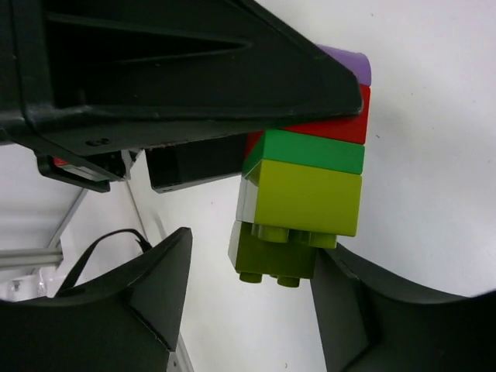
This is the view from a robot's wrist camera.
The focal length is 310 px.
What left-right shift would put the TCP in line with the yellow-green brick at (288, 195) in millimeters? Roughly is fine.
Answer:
right by 13
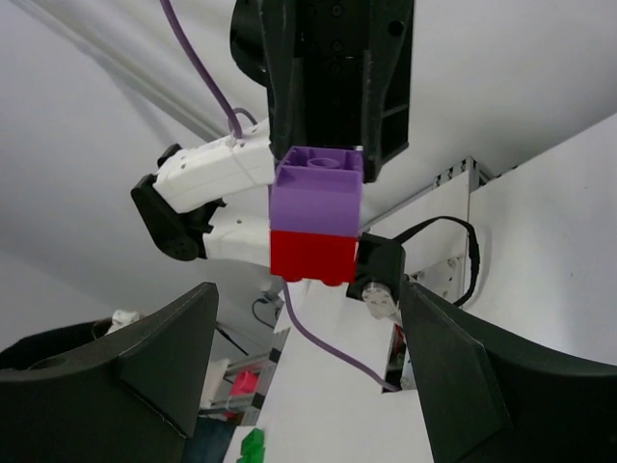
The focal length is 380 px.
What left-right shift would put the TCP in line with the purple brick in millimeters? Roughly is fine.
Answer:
right by 3
